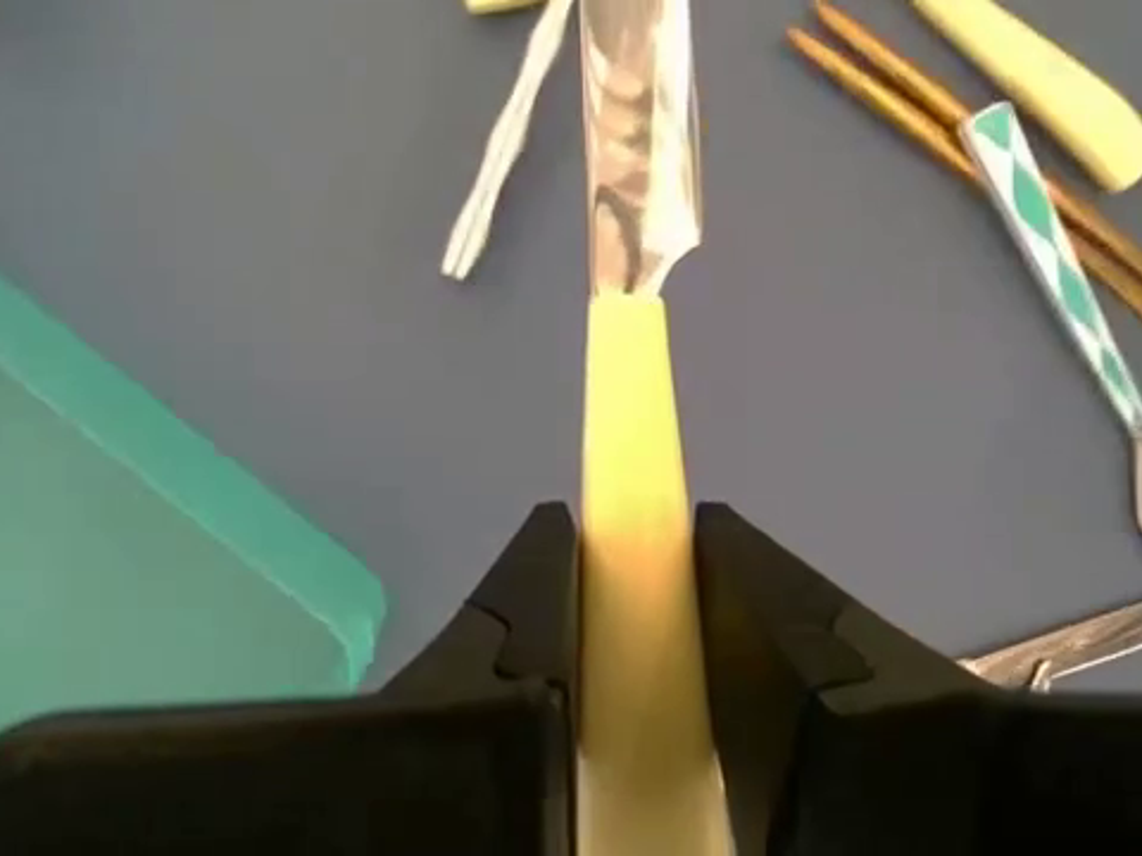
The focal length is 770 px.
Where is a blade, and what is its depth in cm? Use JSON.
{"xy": [643, 46], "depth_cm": 11.9}
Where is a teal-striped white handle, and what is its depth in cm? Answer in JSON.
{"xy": [998, 146], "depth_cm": 25.3}
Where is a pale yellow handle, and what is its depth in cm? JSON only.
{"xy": [1062, 93], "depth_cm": 24.9}
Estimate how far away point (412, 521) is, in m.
0.29
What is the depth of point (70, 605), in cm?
30.8
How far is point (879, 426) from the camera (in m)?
0.27
